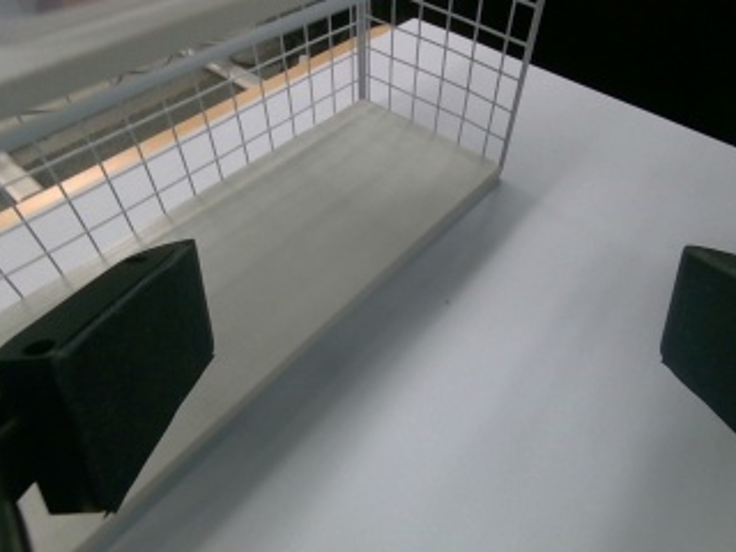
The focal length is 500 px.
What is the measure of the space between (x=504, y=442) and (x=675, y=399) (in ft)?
0.37

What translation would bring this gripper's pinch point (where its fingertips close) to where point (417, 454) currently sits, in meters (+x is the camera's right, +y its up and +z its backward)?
(0.009, -0.094, -0.157)

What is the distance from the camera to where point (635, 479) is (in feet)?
0.84

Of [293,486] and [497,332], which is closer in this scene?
[293,486]

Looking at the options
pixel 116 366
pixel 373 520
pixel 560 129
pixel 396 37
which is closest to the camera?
pixel 116 366

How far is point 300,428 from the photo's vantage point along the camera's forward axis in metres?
0.28

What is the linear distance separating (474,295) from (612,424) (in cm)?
11.6

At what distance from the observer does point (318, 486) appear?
25.7cm

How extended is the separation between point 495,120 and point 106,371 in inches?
18.28

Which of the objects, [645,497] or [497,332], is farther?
[497,332]

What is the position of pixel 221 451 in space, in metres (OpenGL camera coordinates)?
(-0.077, -0.093, -0.269)

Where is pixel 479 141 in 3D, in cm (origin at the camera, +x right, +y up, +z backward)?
(10.2, 12.3, -45.0)

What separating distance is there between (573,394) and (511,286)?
8.6cm

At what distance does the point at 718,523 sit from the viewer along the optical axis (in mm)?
242

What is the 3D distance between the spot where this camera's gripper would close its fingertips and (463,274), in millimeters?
243

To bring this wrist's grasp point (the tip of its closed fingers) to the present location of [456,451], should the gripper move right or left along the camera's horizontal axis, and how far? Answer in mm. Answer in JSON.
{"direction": "right", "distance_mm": 31}

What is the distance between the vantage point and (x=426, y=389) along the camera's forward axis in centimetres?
29.2

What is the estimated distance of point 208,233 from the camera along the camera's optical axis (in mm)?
351

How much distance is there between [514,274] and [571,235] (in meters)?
0.07

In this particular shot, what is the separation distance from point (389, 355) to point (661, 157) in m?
0.33

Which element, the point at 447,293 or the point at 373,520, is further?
the point at 447,293

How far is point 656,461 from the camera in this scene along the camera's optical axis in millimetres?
263

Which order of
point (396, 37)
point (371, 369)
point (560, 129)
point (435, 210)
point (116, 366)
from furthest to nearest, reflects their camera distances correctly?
point (396, 37)
point (560, 129)
point (435, 210)
point (371, 369)
point (116, 366)

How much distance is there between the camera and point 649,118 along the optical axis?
18.93 inches

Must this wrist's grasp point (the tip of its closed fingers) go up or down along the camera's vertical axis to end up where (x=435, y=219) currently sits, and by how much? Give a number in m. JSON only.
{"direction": "up", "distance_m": 0.043}

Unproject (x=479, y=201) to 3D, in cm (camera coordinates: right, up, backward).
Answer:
(9.0, 6.0, -39.7)

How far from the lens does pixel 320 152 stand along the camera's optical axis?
41.1cm
